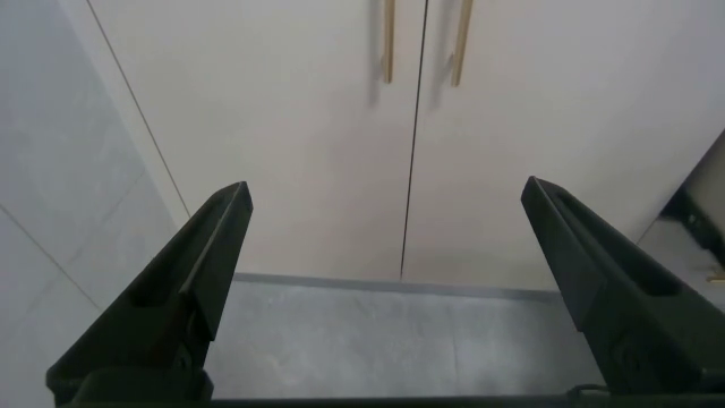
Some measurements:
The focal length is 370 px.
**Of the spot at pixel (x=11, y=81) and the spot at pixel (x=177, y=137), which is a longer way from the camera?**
It's the spot at pixel (x=177, y=137).

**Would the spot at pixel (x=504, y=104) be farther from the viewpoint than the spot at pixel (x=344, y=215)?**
No.

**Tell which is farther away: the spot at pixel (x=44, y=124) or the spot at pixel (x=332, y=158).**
The spot at pixel (x=332, y=158) is farther.

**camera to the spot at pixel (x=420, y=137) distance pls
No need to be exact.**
54 cm.

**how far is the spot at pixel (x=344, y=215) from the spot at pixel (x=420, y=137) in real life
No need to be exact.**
It's about 21 cm.

